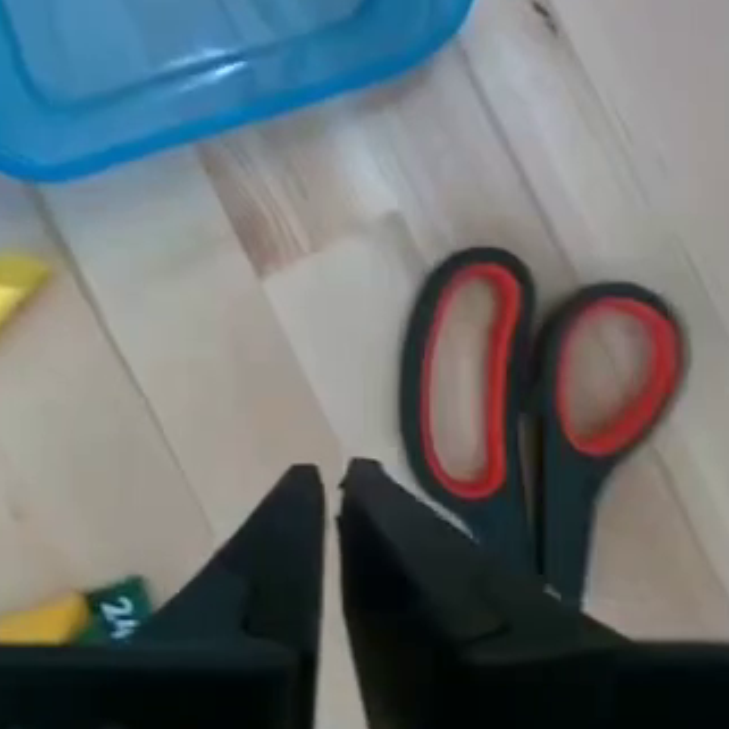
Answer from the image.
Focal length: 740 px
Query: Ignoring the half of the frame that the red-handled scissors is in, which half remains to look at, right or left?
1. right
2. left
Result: 2
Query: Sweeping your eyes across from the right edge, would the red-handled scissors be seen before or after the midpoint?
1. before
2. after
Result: 1
